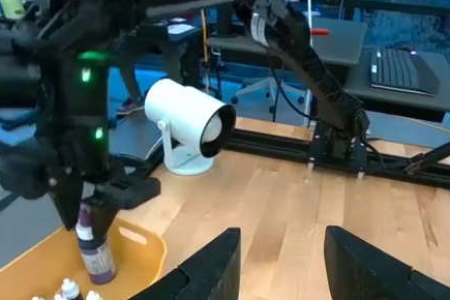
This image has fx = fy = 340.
Which side of the fingers is the bowl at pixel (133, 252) on, and how far over in cm? Answer in JSON. Positive means right. -> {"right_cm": -18.2}
on the wrist cam picture how far up or down is the bowl from where the fingers aim
In cm, please. Answer in JSON. Count up as positive. -> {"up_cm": -19.5}
Compute the depth of the bowl in camera coordinates. In cm, please. Answer in JSON. -> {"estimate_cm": 46.9}
